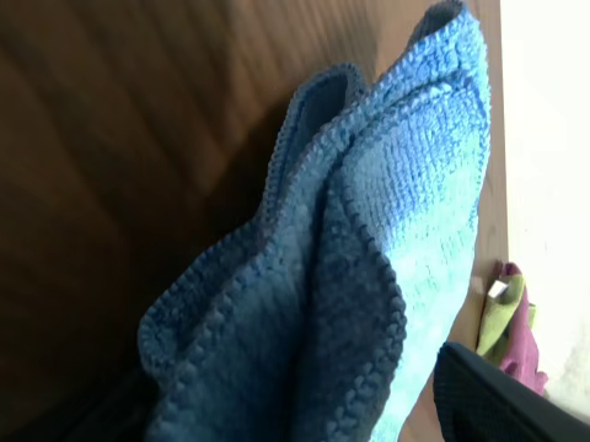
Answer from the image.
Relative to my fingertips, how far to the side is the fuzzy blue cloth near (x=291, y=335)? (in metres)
0.001 m to the right.
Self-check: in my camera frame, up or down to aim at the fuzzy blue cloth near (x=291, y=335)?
Up.
